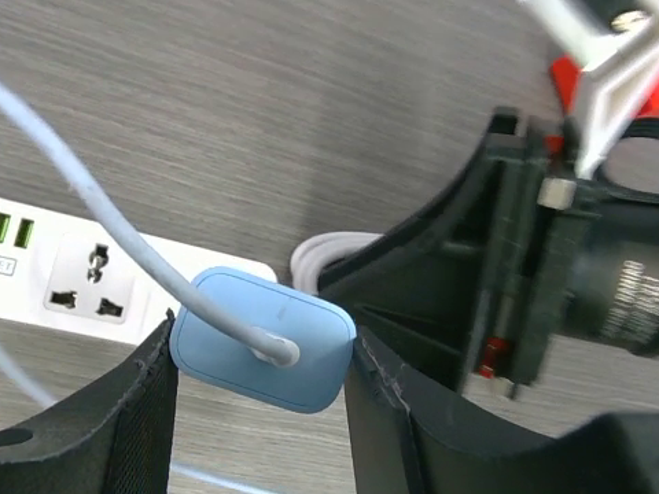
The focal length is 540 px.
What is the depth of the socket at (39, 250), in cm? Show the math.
Actual size: about 5.3 cm
Endpoints: (22, 321), (49, 210)
Size in pixels = sqrt((49 - 22)^2 + (321 - 210)^2) = 114 px
Depth = focal length * actual size / size in pixels = 540 * 5.3 / 114 = 25.1 cm
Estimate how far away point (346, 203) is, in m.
0.304
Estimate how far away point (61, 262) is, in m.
0.254
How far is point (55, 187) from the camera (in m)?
0.259
